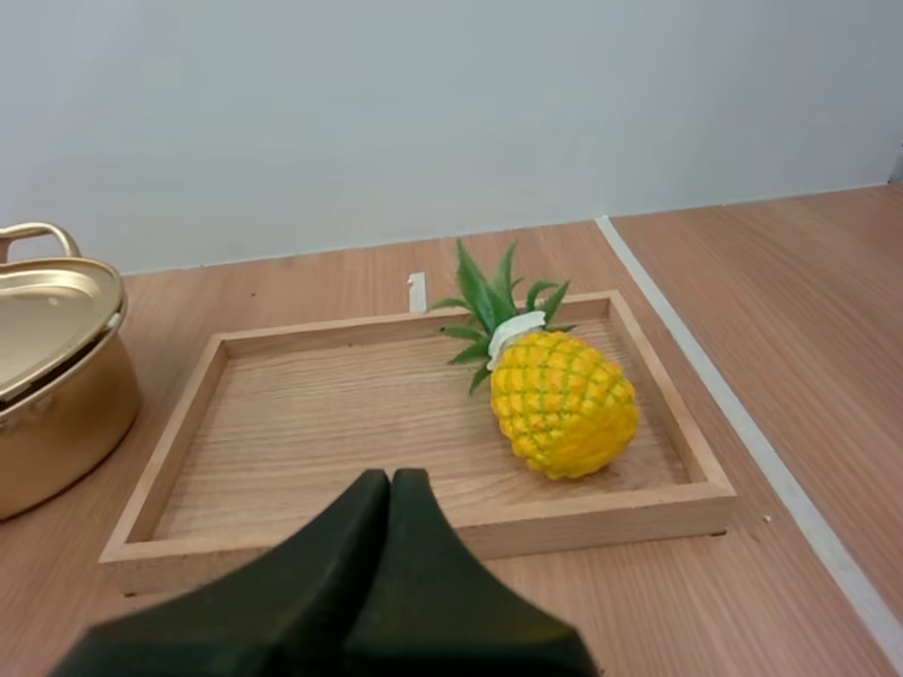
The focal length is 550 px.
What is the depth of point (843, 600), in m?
0.204
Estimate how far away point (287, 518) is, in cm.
24.9
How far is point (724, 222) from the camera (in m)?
0.453
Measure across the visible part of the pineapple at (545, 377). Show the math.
Physical size: about 13.2 cm
Opposite edges: (457, 244), (603, 464)
Apparent size = sqrt((603 - 457)^2 + (464 - 244)^2) = 264 px
